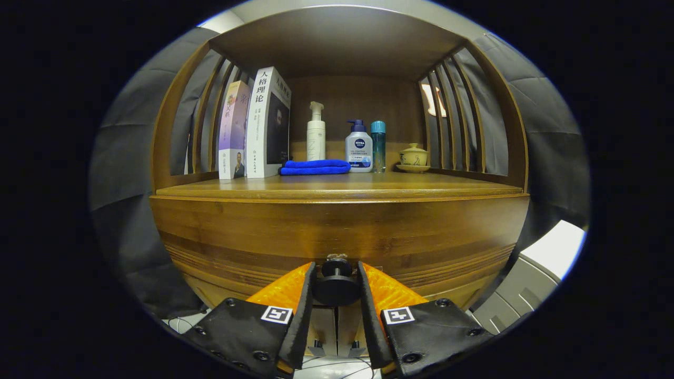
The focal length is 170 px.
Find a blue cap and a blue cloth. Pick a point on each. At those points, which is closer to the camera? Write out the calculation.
Blue cap: pixel (377, 127), depth ~ 36.9 cm
Blue cloth: pixel (328, 166), depth ~ 33.3 cm
Compare the depths: 33.3 < 36.9
Answer: blue cloth
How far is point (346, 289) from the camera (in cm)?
11.1
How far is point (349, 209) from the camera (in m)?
0.14
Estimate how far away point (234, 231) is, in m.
0.15
